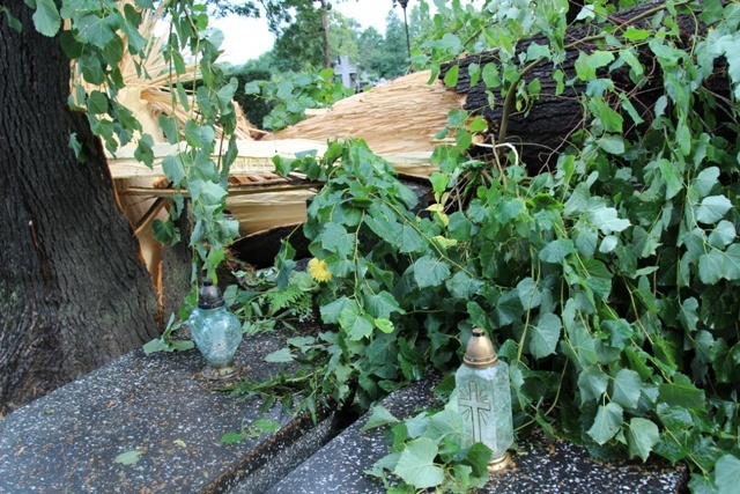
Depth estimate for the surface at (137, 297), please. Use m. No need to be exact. 2.8
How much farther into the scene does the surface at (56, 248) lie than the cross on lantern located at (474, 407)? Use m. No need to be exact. 0.7
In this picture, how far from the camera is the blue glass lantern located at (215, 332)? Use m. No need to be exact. 2.4
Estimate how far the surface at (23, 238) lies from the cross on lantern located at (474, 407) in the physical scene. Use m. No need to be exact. 1.4
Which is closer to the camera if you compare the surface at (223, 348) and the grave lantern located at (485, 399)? grave lantern located at (485, 399)
